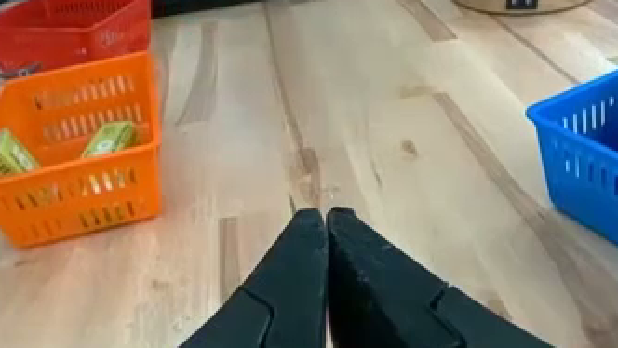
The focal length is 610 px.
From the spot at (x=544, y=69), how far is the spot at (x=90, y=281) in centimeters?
36.6 cm.

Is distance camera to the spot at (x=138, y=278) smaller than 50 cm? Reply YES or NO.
YES.

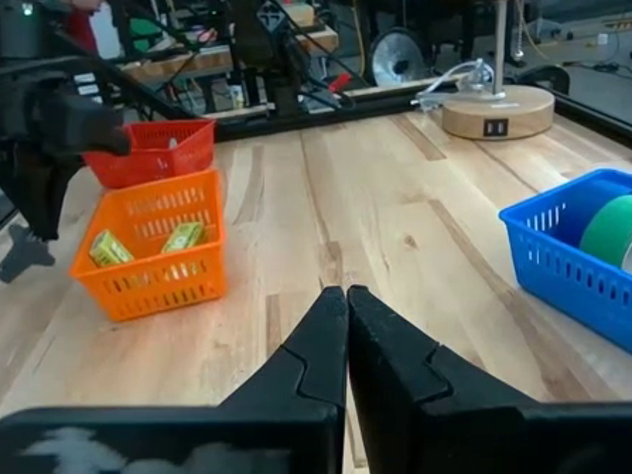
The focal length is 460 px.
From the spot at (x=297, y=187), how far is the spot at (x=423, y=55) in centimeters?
320.4 cm.

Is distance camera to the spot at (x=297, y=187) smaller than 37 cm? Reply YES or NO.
NO.

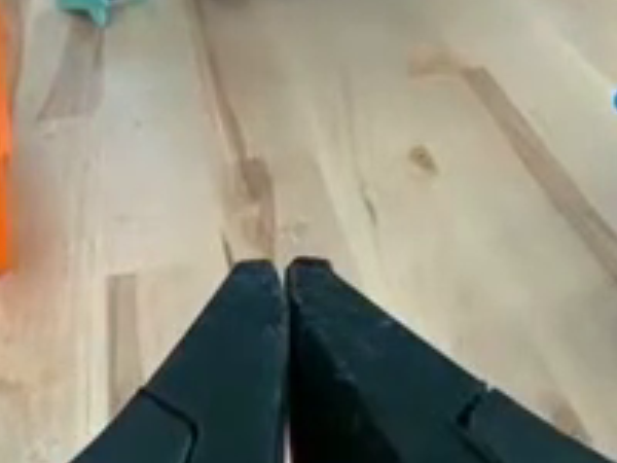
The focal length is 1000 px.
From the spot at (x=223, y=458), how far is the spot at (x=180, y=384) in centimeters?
1.2 cm.

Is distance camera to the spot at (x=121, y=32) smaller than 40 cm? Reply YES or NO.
NO.

